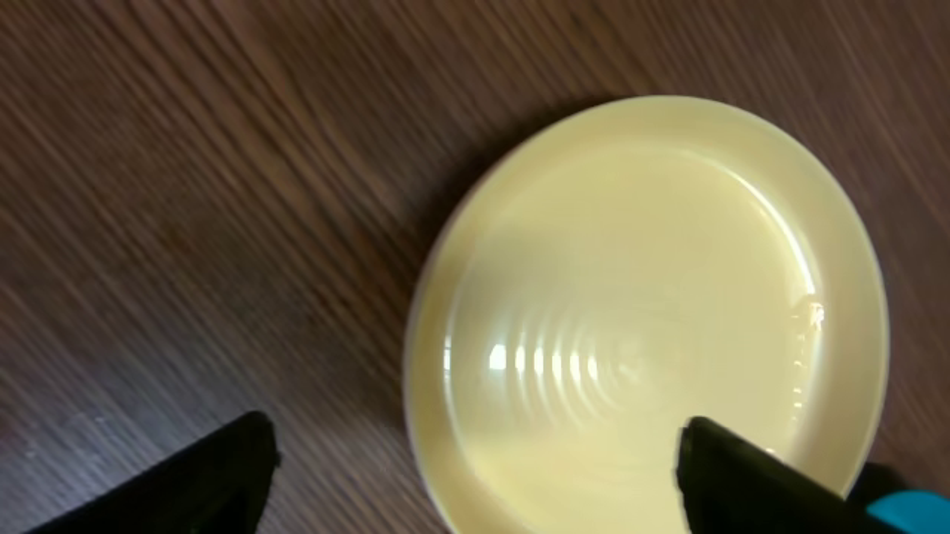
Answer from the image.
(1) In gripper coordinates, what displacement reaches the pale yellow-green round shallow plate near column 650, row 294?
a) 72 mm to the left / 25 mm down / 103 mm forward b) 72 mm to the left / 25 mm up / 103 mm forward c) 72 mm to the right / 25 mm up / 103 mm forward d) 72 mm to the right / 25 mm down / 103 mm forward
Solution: d
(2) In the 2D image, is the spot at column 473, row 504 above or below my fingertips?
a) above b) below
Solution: b
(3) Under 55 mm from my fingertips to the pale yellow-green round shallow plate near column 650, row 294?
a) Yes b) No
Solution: b
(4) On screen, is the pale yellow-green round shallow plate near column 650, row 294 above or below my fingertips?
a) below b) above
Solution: b
